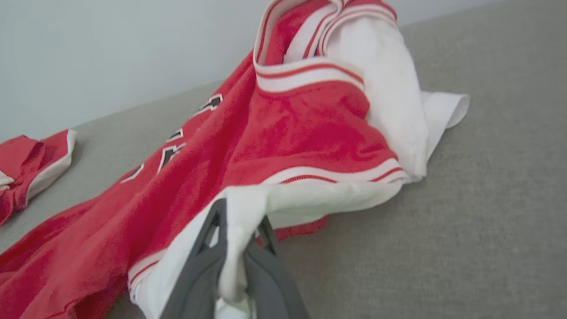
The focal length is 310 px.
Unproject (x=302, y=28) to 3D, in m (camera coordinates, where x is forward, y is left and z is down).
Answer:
(0.211, -0.012, -0.089)

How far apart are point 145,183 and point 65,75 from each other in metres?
0.64

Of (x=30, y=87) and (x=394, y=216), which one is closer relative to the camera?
(x=394, y=216)

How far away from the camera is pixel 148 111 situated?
0.38 m

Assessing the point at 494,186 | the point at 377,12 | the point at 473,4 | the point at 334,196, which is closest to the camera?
the point at 334,196

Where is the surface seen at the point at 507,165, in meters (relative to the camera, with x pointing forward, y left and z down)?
(0.164, -0.109, 0.003)

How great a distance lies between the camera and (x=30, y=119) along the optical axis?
0.75 m

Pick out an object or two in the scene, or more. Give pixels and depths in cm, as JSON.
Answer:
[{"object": "jersey", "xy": [240, 145], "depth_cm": 18.0}]

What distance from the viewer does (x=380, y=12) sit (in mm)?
202

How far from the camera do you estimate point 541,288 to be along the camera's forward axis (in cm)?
12.8

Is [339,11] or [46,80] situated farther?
[46,80]

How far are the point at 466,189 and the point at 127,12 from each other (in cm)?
58.0

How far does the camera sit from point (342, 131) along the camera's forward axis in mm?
164

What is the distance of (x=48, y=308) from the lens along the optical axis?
152 mm

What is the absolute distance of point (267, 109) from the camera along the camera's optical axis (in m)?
0.18

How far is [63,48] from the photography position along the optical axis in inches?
22.94

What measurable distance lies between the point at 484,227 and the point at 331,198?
0.07 m
